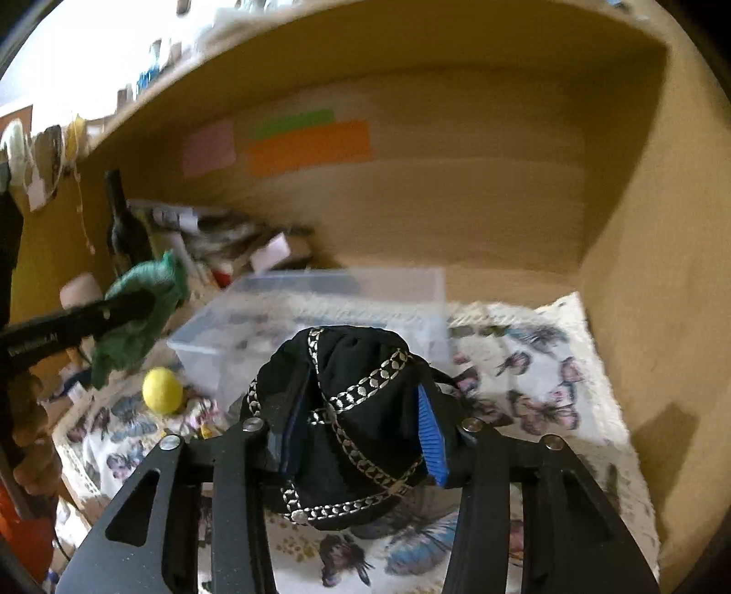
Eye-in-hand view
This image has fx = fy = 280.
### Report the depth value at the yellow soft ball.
9 inches.

